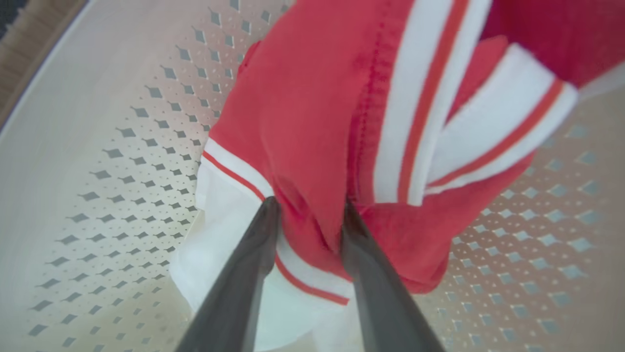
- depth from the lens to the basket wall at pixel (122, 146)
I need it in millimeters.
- 123 millimeters.
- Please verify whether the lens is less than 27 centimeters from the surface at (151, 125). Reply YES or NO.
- YES.
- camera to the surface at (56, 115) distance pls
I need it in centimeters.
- 9.0 centimeters.
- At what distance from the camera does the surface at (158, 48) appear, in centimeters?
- 11.0 centimeters.
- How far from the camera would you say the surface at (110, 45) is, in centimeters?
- 9.3 centimeters.
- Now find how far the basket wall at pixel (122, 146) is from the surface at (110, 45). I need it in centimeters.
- 5.2 centimeters.
